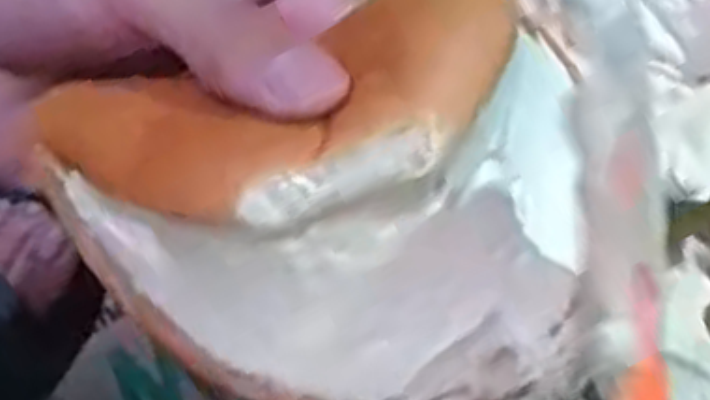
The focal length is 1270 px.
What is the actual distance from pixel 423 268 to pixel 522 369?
29mm

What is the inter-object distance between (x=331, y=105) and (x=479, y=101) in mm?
29

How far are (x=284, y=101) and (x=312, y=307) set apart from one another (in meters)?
0.040

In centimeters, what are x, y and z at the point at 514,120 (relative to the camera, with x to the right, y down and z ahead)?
(3.3, -1.6, 26.1)

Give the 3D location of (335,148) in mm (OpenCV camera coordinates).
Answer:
(-4, -10, 236)

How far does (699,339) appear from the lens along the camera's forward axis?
0.396m

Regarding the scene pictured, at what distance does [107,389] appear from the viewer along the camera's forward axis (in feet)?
2.027

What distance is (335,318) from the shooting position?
0.808 ft

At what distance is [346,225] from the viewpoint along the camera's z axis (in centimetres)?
24.1

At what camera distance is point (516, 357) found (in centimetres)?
25.3

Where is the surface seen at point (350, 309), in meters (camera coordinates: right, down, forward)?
(-0.001, 0.021, 0.246)

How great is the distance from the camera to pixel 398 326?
0.247 metres

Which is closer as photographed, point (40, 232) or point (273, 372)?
point (273, 372)

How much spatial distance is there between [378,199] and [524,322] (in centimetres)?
4.1

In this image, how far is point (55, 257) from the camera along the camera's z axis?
59.5 cm

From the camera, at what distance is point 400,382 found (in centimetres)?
24.9

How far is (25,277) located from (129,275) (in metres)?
0.347

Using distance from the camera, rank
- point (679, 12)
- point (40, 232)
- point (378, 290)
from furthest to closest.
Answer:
point (40, 232), point (679, 12), point (378, 290)

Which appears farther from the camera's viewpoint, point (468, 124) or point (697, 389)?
point (697, 389)

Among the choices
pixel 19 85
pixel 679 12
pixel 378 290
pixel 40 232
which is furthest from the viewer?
pixel 40 232

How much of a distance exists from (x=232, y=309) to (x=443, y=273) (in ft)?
0.137

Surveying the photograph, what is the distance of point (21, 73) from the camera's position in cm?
29.4
